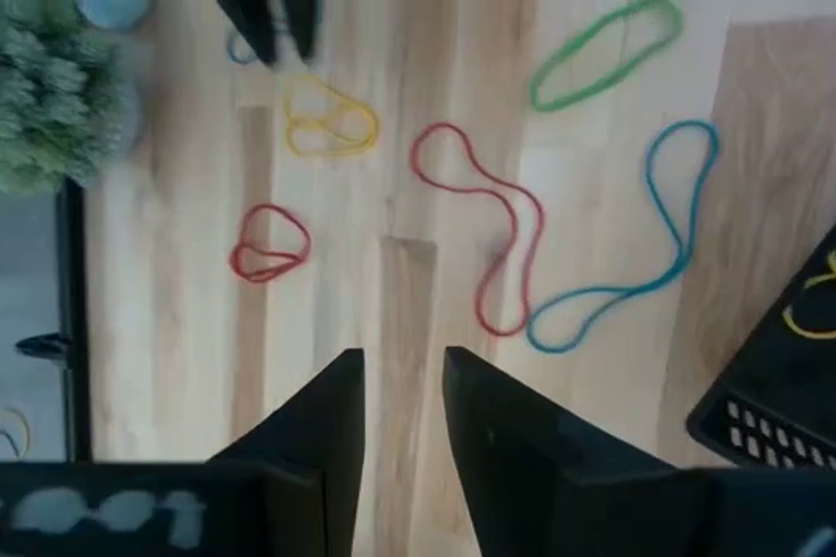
- In image space from the wrist cam, does the gripper go up or down toward the black basket at (770, 418)? Reply in plain English.
- The gripper should go down.
- How far is the black basket at (770, 418) in front of your fingers, counting only the direction they point (centimetres)? Reply in plain English.
- Approx. 10.1 cm.
- The black basket at (770, 418) sits on which side of the fingers, left or right? Reply in plain English.
- It's right for the black basket at (770, 418).
